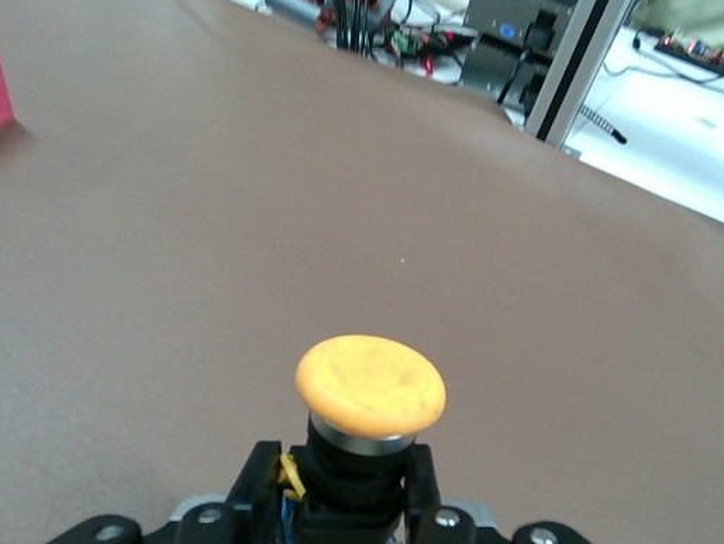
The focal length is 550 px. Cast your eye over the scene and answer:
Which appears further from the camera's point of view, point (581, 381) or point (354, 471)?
point (581, 381)

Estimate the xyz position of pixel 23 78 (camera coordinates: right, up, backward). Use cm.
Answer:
(-29.2, 16.7, -48.1)

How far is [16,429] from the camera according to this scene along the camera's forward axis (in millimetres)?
249

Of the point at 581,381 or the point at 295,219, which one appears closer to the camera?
the point at 581,381

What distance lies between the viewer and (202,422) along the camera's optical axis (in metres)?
0.269

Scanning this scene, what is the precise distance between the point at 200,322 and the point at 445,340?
0.148 m

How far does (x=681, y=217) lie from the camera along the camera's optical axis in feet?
1.687

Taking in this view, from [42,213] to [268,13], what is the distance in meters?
0.495

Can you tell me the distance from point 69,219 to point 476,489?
30.1 centimetres

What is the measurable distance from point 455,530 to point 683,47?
115.1cm

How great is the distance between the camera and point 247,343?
0.311m

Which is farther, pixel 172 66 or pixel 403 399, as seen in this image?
pixel 172 66

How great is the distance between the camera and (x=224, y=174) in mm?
430

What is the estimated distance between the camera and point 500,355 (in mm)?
339

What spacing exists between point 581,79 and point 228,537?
0.513 m

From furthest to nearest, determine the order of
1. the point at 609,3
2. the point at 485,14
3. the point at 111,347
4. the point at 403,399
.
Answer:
the point at 485,14, the point at 609,3, the point at 111,347, the point at 403,399

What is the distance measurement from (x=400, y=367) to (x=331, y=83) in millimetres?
503

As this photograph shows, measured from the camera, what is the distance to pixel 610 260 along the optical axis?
0.440 m

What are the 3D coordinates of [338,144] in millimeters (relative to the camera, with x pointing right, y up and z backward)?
(-21, 115, -497)

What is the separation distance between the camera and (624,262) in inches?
17.43

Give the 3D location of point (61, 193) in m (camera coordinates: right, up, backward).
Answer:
(-0.204, 0.053, -0.376)

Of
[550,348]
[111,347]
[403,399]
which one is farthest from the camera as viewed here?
[550,348]

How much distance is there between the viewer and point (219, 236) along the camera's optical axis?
0.374m
